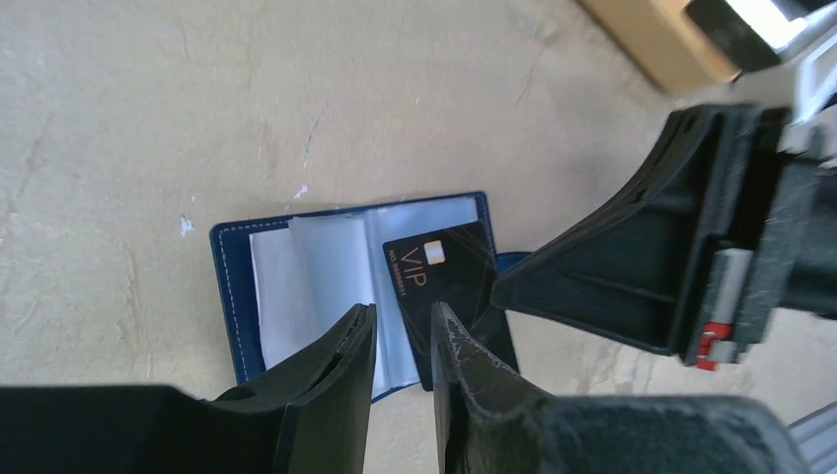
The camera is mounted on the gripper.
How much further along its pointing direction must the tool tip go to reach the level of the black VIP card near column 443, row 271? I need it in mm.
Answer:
54 millimeters.
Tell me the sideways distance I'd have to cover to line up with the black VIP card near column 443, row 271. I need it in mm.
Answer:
17 millimeters to the right.
